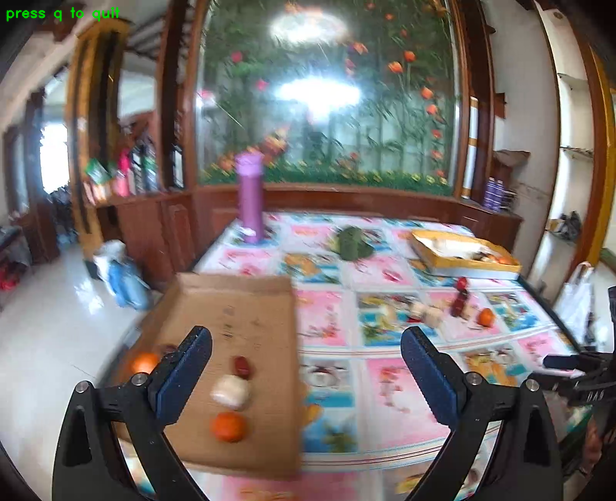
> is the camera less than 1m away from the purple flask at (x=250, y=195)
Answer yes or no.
yes
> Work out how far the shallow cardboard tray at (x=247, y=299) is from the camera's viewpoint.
0.383m
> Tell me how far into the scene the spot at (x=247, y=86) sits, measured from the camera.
1.145m
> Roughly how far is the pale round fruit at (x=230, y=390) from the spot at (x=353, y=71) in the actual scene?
1.594m
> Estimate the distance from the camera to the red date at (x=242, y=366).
0.245m
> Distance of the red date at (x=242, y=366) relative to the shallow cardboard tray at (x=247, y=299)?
0.151m
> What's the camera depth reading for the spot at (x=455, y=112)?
1.153m
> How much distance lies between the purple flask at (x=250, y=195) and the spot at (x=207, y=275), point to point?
0.239m
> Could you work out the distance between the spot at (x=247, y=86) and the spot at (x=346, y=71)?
0.609m
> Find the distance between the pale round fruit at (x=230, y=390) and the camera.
0.204m
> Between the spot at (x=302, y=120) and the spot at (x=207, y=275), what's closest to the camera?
the spot at (x=207, y=275)
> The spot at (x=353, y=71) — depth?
1.089m
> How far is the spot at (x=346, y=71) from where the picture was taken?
1.093m
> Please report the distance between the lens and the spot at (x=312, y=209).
1.408m
